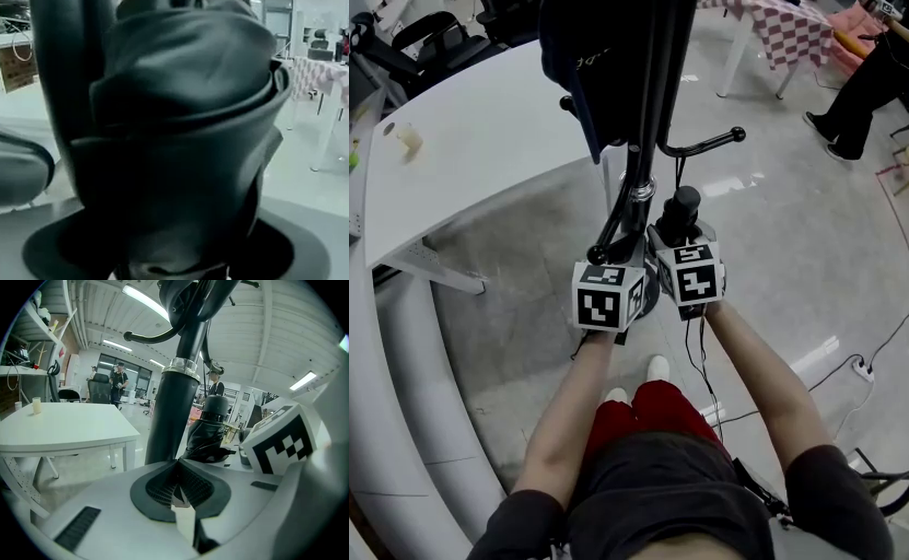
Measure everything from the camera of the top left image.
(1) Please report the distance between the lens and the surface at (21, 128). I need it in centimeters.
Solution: Maybe 39.1 cm.
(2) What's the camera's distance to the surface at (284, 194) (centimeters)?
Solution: That's 113.9 cm.
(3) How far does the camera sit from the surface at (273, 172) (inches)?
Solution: Maybe 52.6 in.
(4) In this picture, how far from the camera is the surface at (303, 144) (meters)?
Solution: About 1.608 m.
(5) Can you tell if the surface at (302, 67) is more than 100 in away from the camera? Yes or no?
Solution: no
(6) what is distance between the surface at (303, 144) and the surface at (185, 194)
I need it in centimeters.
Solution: I'd say 200.0 cm.
